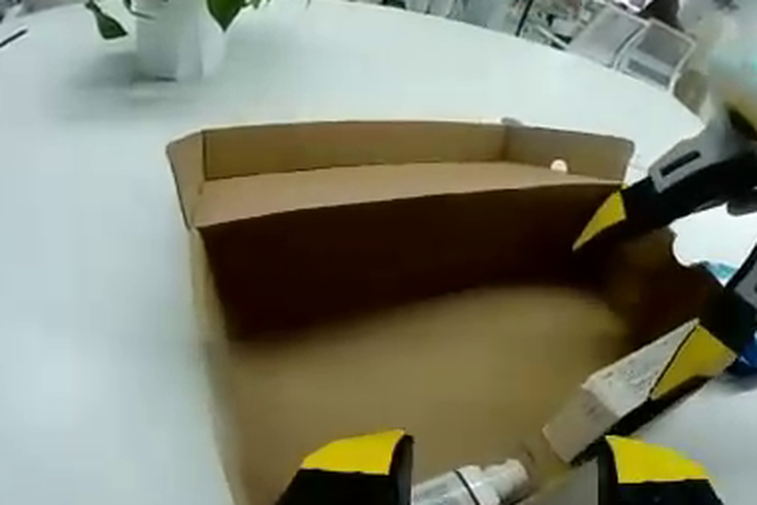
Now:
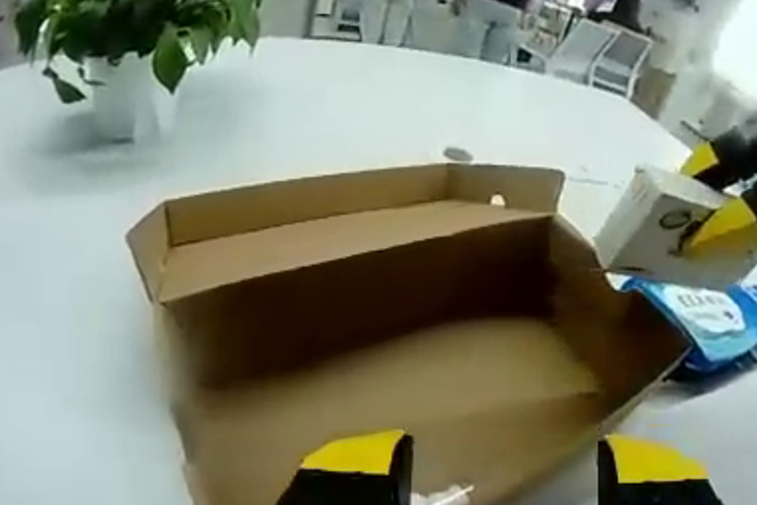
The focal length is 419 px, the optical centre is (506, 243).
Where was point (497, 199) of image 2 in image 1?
[559, 164]
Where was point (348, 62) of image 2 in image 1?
[395, 27]
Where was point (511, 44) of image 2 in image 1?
[551, 30]
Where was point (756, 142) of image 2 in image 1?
moved
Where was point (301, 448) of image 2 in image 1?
[330, 408]
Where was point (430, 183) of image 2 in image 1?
[483, 141]
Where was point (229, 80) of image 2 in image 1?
[276, 32]
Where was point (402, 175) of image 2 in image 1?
[457, 134]
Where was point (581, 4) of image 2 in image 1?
[627, 1]
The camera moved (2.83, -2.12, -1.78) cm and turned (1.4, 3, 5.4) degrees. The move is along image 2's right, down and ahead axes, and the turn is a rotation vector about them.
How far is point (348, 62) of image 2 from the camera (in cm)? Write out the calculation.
In image 1: (395, 27)
Lens distortion: too large to triangulate
Depth by eye ≈ 76.9 cm
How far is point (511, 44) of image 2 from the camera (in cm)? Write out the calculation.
In image 1: (551, 30)
Lens distortion: too large to triangulate
Depth by eye ≈ 222.6 cm
